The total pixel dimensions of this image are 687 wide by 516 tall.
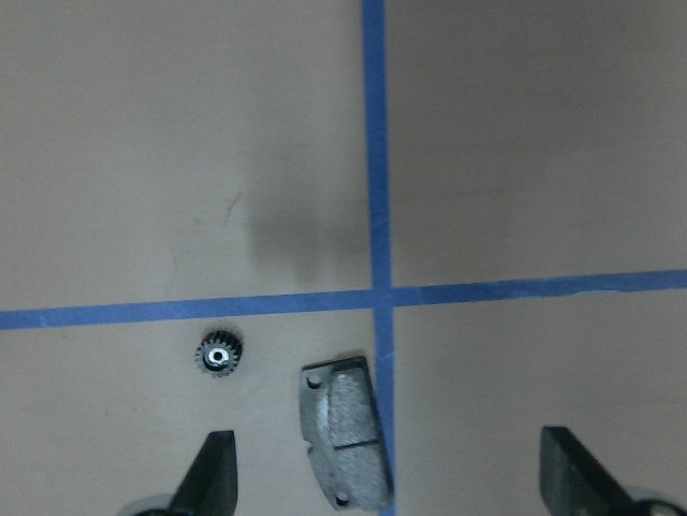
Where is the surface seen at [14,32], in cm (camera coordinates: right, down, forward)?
(-14.4, -9.8, 21.4)

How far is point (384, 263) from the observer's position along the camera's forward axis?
244mm

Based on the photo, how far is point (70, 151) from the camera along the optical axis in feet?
0.74

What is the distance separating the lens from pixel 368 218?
238 millimetres

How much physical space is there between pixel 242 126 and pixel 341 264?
0.08m

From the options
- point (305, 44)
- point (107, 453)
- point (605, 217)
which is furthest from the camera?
point (107, 453)

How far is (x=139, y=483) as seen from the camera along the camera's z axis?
27.3cm

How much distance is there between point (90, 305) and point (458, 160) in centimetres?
19.2

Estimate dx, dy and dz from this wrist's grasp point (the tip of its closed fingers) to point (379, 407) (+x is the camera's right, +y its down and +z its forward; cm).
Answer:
(0.5, 2.1, 10.4)

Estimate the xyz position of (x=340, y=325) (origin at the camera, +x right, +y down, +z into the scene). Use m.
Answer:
(-0.003, 0.033, 0.252)

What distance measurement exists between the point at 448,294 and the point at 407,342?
0.03 m

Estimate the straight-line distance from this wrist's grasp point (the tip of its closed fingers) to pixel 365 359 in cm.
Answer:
9.5

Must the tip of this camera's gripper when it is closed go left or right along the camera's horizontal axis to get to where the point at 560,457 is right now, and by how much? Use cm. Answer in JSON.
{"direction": "right", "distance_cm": 4.4}

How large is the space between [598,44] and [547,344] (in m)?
0.14

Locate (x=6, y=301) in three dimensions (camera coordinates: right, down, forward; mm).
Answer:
(-167, 20, 244)

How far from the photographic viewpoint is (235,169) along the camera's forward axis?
231mm

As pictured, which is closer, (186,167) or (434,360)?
(186,167)

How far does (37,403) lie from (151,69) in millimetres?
180

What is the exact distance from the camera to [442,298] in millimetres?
249

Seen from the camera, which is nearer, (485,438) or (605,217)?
(605,217)

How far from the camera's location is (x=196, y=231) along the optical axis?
0.24m

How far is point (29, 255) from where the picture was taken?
239 mm

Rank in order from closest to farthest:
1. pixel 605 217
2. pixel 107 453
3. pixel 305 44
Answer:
pixel 305 44 → pixel 605 217 → pixel 107 453

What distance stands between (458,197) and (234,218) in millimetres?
107

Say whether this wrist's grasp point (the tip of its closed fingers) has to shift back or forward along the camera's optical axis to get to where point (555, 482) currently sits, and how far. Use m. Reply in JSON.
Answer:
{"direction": "back", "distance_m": 0.026}

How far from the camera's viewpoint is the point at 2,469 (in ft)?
0.88
